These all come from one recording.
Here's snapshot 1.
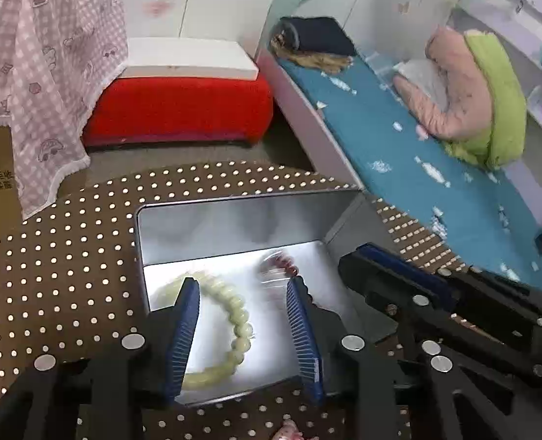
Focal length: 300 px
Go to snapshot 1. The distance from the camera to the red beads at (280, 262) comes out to 22.0 cm.
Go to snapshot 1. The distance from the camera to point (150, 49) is 97.7 cm.
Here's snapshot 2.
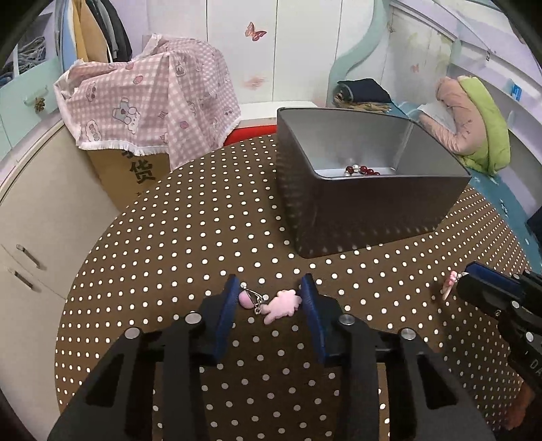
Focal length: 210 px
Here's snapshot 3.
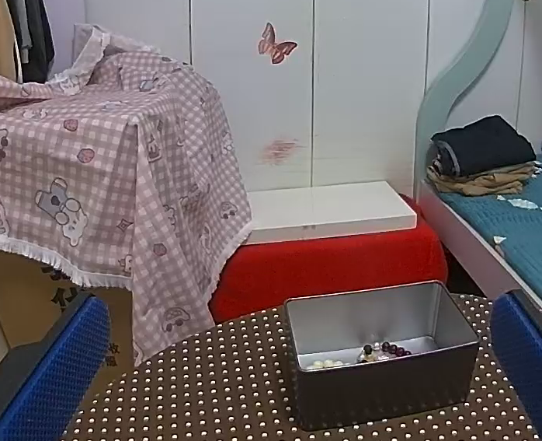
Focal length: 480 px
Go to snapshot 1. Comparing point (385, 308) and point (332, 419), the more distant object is point (332, 419).
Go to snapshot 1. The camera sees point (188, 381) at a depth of 15.1 cm.
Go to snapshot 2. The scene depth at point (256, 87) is 112.5 cm.
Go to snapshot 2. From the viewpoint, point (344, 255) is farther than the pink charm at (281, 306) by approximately 2.5 cm.
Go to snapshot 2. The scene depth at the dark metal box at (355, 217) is 11.5 cm.
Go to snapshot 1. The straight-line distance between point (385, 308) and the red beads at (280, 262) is 10.9 cm.
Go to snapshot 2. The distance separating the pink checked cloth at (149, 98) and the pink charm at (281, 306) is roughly 61.9 cm.
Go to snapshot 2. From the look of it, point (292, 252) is 14.6 cm from the camera.
